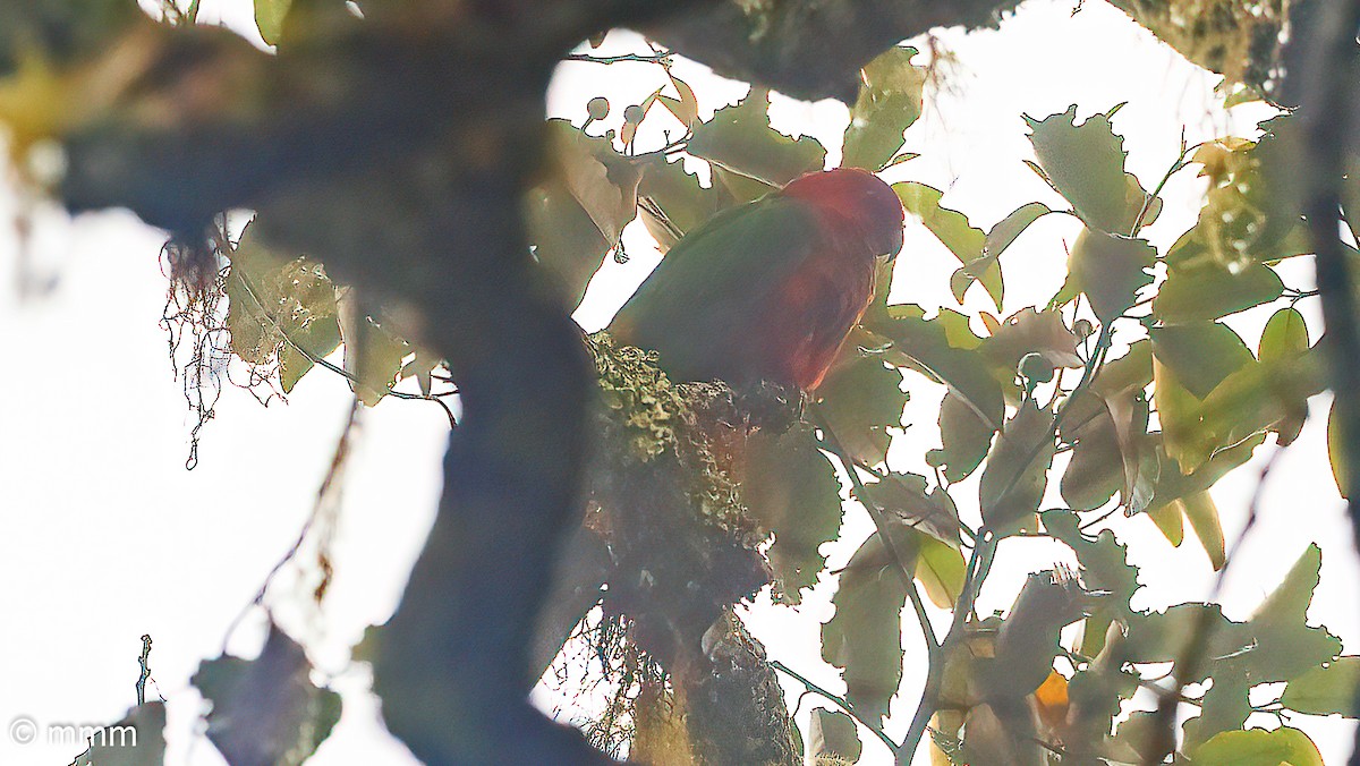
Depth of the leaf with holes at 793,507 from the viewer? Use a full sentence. In camera coordinates, the leaf with holes at 793,507 has a depth of 101.5 cm.
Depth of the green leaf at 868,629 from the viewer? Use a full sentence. As far as I can tell, the green leaf at 868,629 is 106.1 cm from the camera.
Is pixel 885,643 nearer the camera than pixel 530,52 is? no
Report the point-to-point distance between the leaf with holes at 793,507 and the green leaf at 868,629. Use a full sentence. Measured point to point, the leaf with holes at 793,507 and the green leaf at 868,629 are 10.9 cm apart.
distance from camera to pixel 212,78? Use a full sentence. The picture puts pixel 212,78 at a depth of 60.2 cm.
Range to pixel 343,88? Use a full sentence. The distance from the camera to pixel 343,88 is 60.5 cm.
